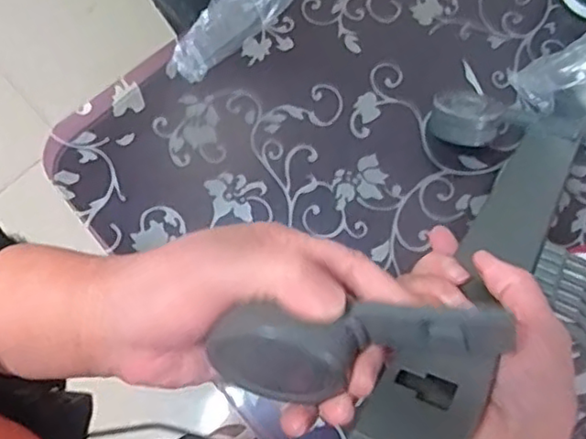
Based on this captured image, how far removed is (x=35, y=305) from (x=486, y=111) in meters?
0.382

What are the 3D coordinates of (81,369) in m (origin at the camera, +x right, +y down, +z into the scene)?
(-0.089, 0.063, 0.276)

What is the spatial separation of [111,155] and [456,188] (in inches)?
11.94

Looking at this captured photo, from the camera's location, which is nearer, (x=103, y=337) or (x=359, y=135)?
(x=103, y=337)

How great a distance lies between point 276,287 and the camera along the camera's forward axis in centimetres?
22.9

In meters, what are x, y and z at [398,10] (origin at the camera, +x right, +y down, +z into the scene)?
(0.100, -0.198, 0.591)

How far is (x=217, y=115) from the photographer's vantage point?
1.890 feet

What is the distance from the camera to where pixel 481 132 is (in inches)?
19.94

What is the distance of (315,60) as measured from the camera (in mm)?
582

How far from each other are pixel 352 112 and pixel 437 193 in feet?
0.342

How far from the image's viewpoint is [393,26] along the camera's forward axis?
58.8cm

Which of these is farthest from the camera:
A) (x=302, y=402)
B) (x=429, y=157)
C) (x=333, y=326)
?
(x=429, y=157)

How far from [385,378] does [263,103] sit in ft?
1.208

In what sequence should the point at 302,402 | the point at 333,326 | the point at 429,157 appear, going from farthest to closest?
the point at 429,157, the point at 302,402, the point at 333,326

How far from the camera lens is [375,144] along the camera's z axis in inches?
21.88

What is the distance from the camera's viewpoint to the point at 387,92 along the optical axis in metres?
0.570

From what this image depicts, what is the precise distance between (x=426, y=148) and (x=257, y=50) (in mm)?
181

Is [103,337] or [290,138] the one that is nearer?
[103,337]

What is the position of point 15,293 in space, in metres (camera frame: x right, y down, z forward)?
(-0.109, 0.029, 0.256)

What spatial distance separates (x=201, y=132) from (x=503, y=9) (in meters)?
0.306

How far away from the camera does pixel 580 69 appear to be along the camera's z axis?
0.501 m

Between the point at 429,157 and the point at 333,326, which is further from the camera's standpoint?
the point at 429,157

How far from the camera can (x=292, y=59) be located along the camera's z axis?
58.5 centimetres
